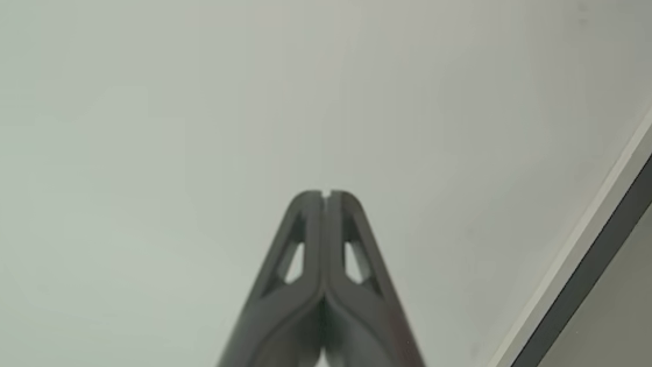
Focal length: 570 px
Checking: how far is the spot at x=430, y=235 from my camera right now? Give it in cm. 68.9 centimeters, roughly.
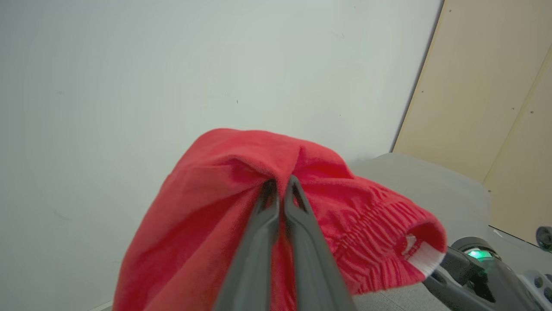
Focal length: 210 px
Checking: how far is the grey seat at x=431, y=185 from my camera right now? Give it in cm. 85.7 centimeters, roughly.
